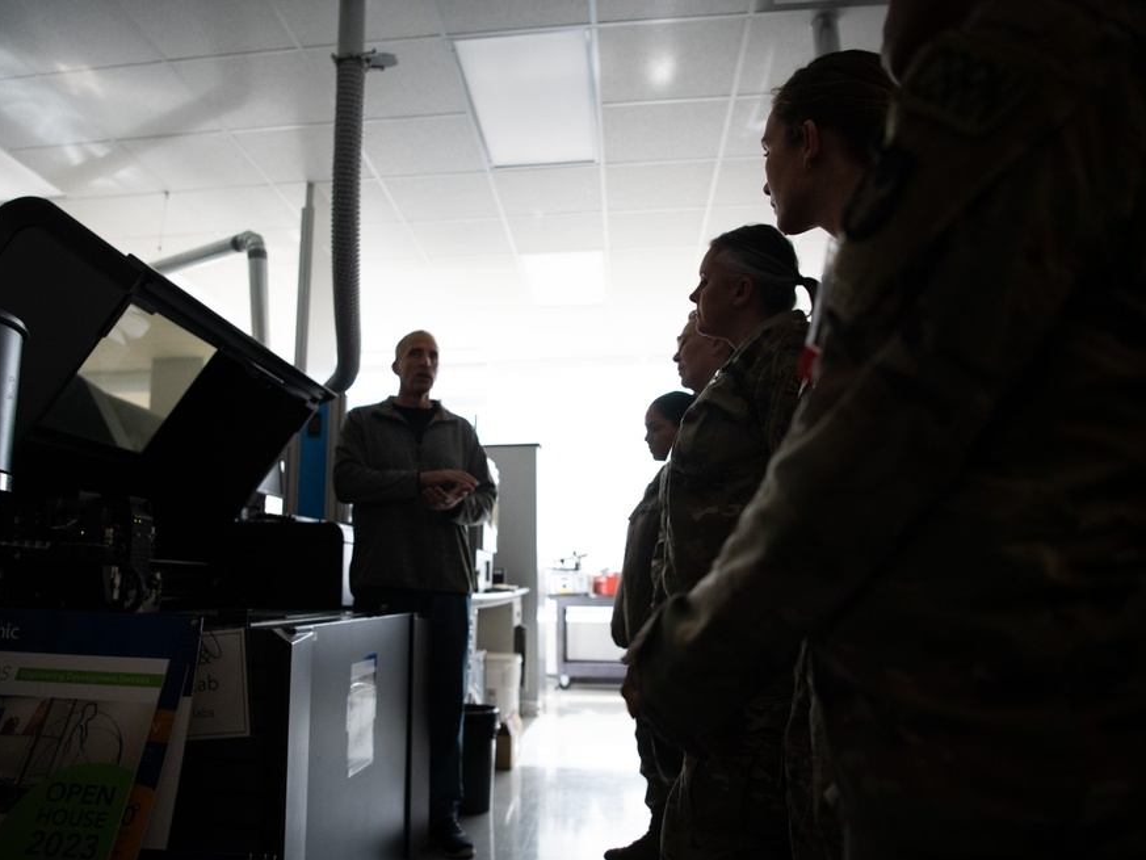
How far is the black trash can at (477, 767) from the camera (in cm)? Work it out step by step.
Endpoints: (482, 703), (477, 815)
Physical size ≈ 36.4 cm
Apparent size = √((482 - 477)² + (815 - 703)²) = 112 px
Focal length ≈ 820 px
Depth = focal length · physical size / apparent size = 820 · 36.4 / 112 = 266.5 cm
